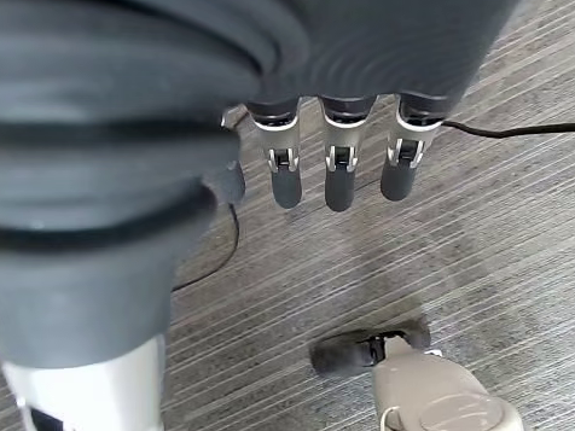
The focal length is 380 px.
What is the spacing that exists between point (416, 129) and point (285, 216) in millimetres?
486

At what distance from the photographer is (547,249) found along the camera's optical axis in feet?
1.812

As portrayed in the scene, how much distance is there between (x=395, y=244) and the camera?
1.964 ft

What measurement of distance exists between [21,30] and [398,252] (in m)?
0.597

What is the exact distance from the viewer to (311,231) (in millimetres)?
628

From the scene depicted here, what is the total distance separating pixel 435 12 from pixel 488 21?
1.3 cm

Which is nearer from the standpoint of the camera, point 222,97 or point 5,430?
point 222,97

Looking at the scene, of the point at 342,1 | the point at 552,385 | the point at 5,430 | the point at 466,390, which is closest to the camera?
the point at 342,1

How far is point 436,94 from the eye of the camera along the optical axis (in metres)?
0.107

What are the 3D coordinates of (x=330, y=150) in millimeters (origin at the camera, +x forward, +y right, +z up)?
(185, 21, 31)

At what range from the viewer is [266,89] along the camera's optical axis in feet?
0.315

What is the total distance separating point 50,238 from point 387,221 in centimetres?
58.8

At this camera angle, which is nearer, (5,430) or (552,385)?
(552,385)

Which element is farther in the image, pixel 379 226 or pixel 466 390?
pixel 379 226

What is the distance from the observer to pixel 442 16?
3.10 inches

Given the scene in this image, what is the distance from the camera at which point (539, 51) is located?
0.588 m

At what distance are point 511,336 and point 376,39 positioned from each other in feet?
1.989

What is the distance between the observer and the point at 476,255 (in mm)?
572

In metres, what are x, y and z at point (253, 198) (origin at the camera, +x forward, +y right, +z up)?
(0.654, -0.058, 0.027)

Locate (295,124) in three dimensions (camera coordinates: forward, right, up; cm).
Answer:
(15.9, 0.3, 3.7)

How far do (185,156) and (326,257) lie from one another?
56.4 centimetres

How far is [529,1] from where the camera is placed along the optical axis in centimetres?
60.0

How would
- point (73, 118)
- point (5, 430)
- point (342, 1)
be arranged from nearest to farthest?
point (73, 118) < point (342, 1) < point (5, 430)
